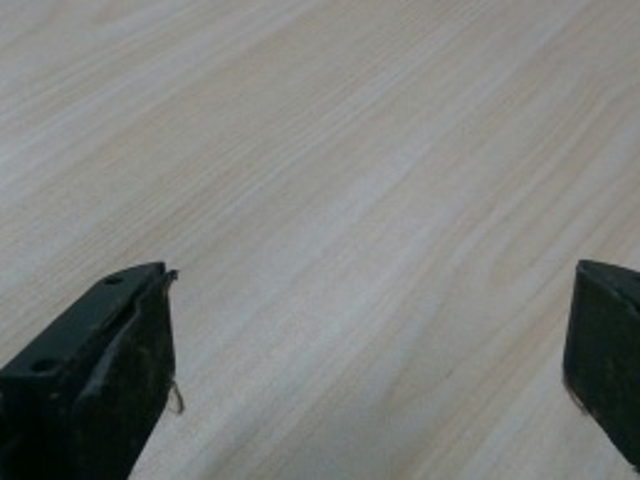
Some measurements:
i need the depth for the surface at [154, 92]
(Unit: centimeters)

19.1

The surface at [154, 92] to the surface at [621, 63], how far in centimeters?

18.0

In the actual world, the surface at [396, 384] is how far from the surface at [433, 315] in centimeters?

2.3

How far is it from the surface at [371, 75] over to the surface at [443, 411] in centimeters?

12.5

